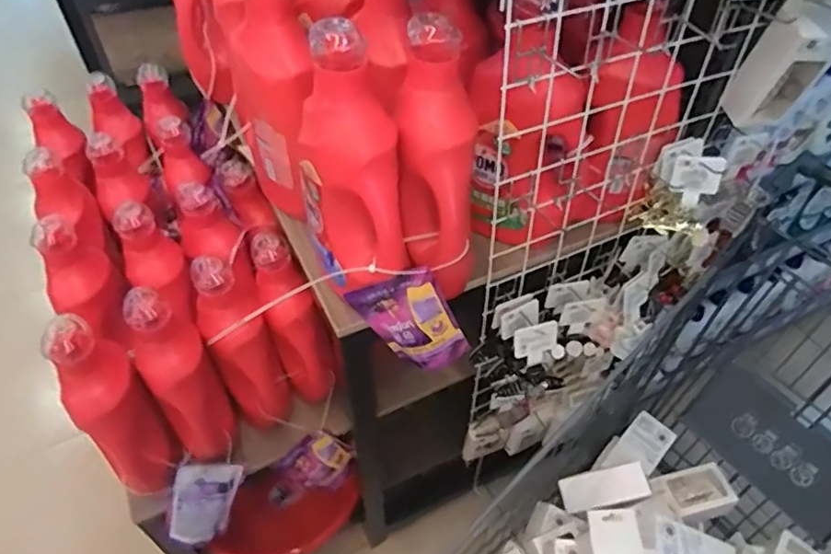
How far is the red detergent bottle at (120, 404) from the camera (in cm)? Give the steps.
Edge pixels: (58, 315), (160, 492)
Physical size ≈ 28.3 cm
Size in pixels = √((160 - 58)² + (492 - 315)²) = 204 px
Focal length ≈ 570 px
Depth = focal length × physical size / size in pixels = 570 × 28.3 / 204 = 79.1 cm
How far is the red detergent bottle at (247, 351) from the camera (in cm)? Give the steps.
Edge pixels: (208, 255), (268, 427)
Physical size ≈ 28.0 cm
Size in pixels = √((268 - 208)² + (427 - 255)²) = 182 px
Depth = focal length × physical size / size in pixels = 570 × 28.0 / 182 = 87.7 cm
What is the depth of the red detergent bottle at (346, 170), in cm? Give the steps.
Edge pixels: (337, 17), (360, 288)
Physical size ≈ 28.7 cm
Size in pixels = √((360 - 337)² + (288 - 17)²) = 272 px
Depth = focal length × physical size / size in pixels = 570 × 28.7 / 272 = 60.1 cm
